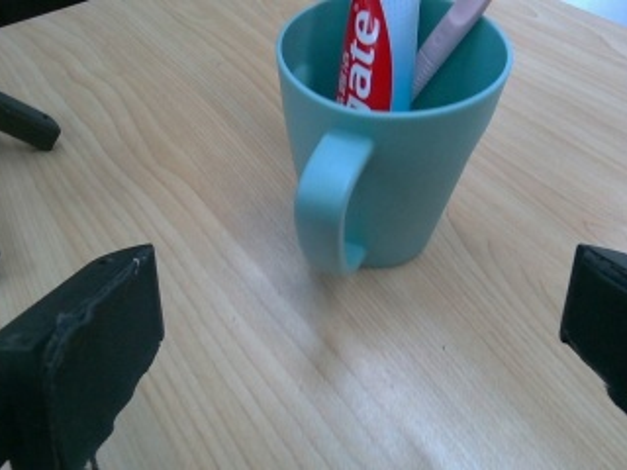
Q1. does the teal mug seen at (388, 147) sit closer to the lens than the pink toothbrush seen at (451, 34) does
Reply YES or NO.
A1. YES

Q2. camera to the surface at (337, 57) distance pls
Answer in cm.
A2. 19.6 cm

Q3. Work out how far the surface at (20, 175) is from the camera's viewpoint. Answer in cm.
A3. 27.0 cm

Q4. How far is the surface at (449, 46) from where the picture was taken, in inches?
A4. 6.8 in

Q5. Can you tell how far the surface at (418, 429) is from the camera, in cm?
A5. 16.8 cm

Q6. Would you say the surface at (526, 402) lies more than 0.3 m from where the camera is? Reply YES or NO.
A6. NO

